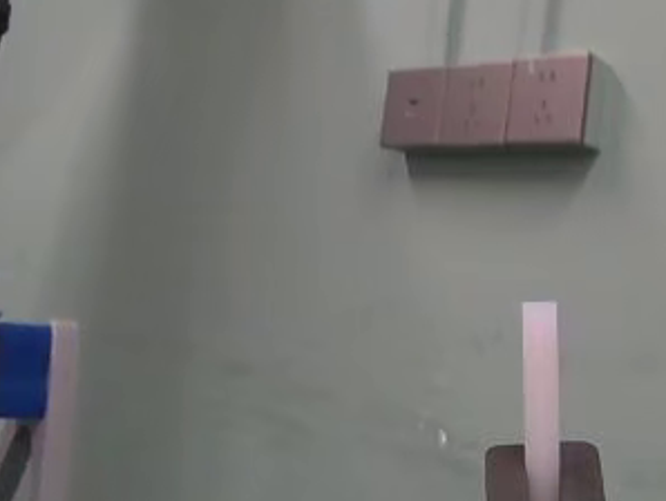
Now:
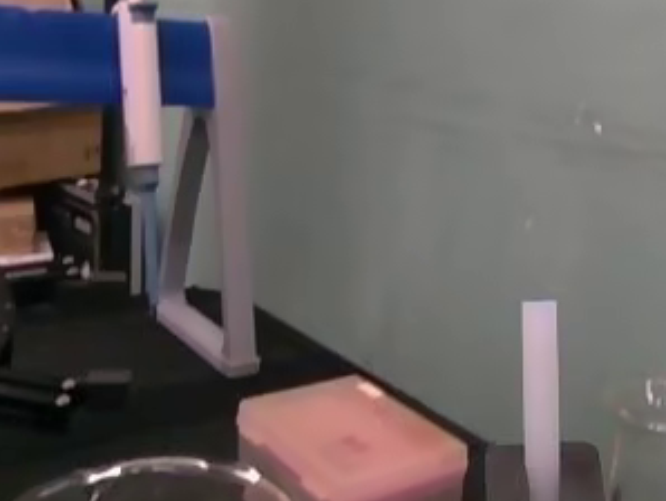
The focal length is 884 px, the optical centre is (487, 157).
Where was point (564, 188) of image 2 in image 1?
[405, 500]
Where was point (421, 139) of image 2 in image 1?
[258, 434]
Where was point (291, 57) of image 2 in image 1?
[127, 332]
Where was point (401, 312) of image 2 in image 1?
out of view
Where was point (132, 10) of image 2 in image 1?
out of view
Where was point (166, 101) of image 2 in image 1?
out of view
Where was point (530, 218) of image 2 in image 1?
out of view
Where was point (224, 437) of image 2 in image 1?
out of view
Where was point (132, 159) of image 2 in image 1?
out of view
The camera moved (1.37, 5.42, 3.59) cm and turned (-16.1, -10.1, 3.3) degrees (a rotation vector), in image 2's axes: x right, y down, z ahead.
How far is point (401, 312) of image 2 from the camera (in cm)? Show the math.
Match in image 1: out of view, so can't triangulate
Depth: about 115.3 cm
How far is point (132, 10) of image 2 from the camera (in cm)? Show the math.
Match in image 1: out of view, so can't triangulate
Depth: about 62.7 cm
